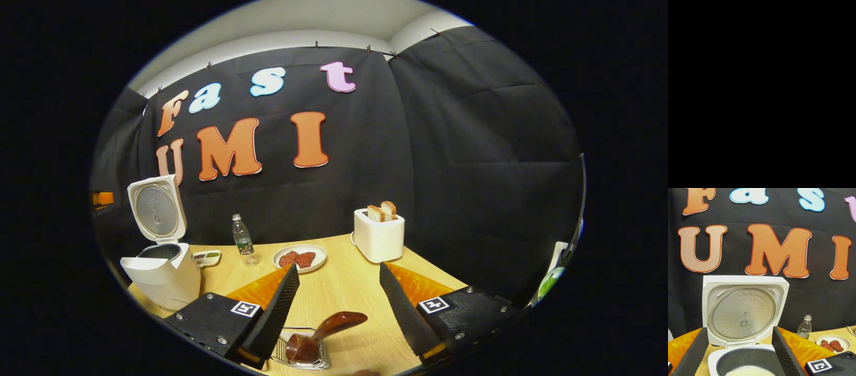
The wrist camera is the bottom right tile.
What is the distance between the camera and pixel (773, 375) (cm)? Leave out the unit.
35.7
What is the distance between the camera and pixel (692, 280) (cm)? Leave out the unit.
78.0
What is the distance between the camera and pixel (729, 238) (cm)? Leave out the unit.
71.1
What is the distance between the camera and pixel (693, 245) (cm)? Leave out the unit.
71.5
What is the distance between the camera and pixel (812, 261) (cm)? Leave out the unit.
74.8
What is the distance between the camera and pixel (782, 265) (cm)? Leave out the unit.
74.7
